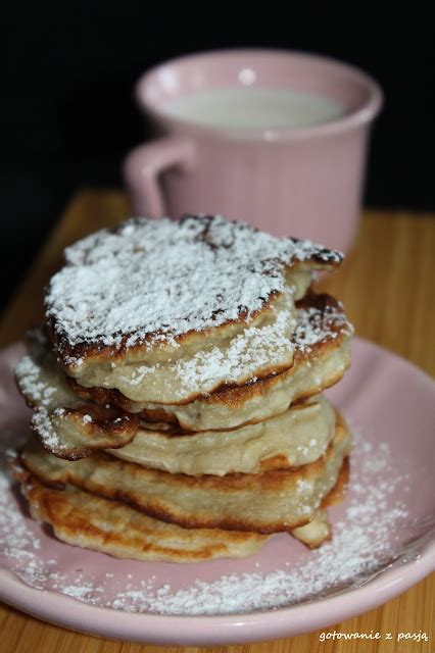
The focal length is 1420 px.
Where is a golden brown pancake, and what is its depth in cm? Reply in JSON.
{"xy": [202, 493], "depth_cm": 38.3}
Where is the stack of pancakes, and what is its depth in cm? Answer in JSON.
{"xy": [185, 393], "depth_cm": 36.4}
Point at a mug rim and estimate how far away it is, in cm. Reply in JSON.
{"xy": [269, 134], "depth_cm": 50.8}
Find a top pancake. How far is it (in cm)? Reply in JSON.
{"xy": [170, 288], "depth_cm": 38.6}
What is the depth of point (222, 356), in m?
0.37
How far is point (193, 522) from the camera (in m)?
0.38
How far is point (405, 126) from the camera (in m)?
0.73
